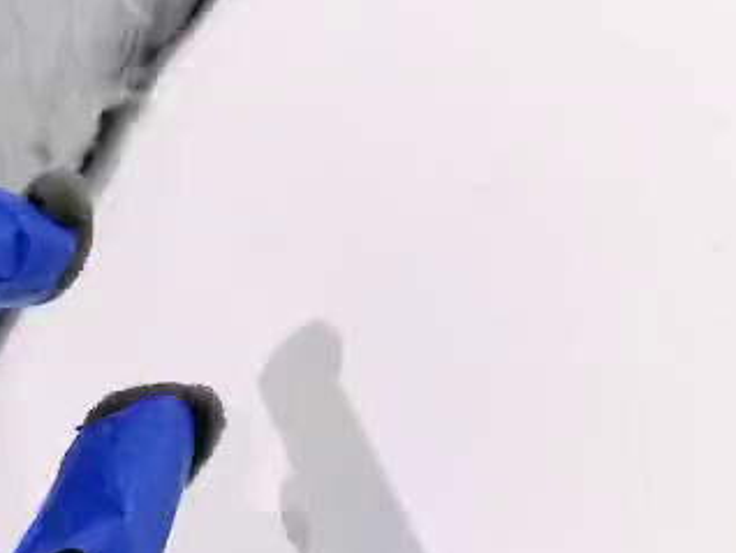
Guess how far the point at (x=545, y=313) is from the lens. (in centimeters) That's 11.4cm.
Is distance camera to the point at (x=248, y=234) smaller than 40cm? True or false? true
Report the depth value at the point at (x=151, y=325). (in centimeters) About 17.4cm.
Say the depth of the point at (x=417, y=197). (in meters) Close to 0.131m.
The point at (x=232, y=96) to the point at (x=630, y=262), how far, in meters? Approximately 0.081m.
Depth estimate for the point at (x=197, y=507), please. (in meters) About 0.154m.
